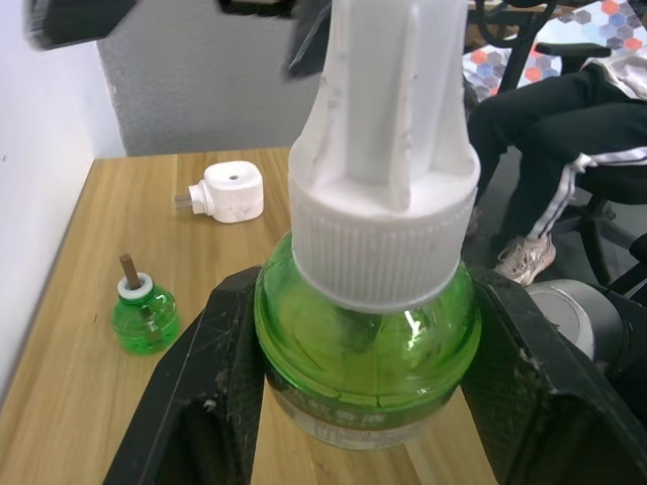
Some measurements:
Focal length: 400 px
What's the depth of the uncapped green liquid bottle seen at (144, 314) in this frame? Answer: 246 mm.
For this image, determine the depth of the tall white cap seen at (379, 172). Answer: 56 mm.
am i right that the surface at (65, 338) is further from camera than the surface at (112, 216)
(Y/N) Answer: N.
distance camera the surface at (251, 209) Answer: 391 mm.
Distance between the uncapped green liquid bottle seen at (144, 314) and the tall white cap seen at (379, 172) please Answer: 230 mm.
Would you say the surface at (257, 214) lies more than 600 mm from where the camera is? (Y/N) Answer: N.
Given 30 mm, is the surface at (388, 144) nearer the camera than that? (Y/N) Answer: N.
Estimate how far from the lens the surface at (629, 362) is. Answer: 279 mm.
